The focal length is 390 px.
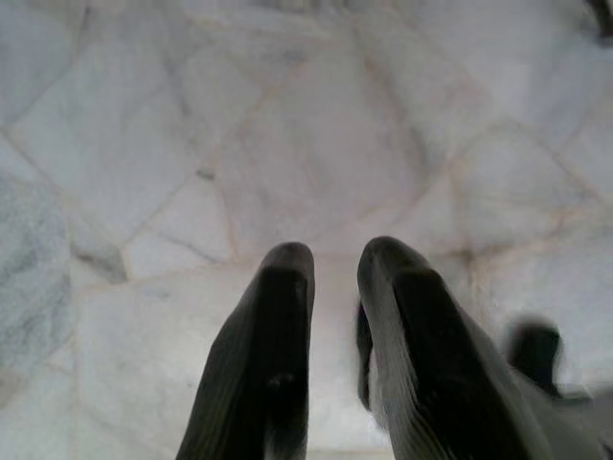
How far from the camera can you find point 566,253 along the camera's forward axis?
649 mm

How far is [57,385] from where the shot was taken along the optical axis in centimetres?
70.0

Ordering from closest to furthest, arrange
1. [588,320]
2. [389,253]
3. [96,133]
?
[389,253], [588,320], [96,133]

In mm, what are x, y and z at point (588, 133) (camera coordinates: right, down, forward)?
(478, -163, 664)

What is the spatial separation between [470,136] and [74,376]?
0.82m

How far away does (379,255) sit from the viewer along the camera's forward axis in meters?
0.09

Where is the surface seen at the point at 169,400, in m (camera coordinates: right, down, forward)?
(-0.247, 0.301, 0.685)

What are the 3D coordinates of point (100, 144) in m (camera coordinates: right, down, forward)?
(-0.392, -0.159, 0.727)

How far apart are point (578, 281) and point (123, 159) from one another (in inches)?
32.51

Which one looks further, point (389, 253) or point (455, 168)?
point (455, 168)

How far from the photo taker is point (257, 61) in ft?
2.33

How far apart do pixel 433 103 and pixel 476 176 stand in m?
0.15

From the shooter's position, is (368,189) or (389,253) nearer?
(389,253)

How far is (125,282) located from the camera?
0.70 m

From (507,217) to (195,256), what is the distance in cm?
54.3

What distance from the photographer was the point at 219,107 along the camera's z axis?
2.334ft

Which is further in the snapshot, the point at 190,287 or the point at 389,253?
the point at 190,287

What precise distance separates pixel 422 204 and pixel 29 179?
28.57 inches

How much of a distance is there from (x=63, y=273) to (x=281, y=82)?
0.53 meters

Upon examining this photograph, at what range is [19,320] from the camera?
71.1 centimetres

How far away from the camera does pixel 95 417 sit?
0.69 meters

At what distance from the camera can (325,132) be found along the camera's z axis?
2.266 feet

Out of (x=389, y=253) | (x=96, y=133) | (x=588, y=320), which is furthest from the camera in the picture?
(x=96, y=133)
